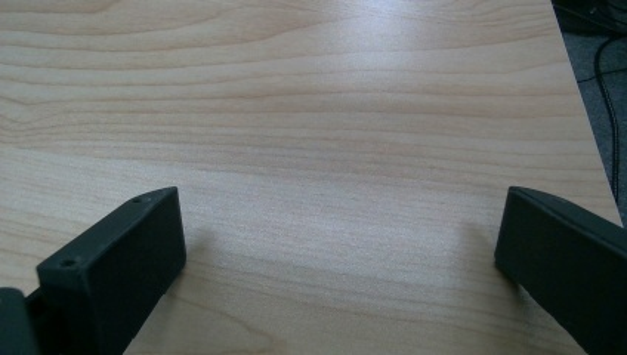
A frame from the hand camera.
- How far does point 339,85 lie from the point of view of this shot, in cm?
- around 13.1 cm
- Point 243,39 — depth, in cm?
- around 14.4 cm
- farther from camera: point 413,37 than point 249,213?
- yes
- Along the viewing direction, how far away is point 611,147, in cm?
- around 90.1 cm
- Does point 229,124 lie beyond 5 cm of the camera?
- yes
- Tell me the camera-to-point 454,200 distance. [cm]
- around 10.8 cm
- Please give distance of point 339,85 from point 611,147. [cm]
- around 113.5 cm
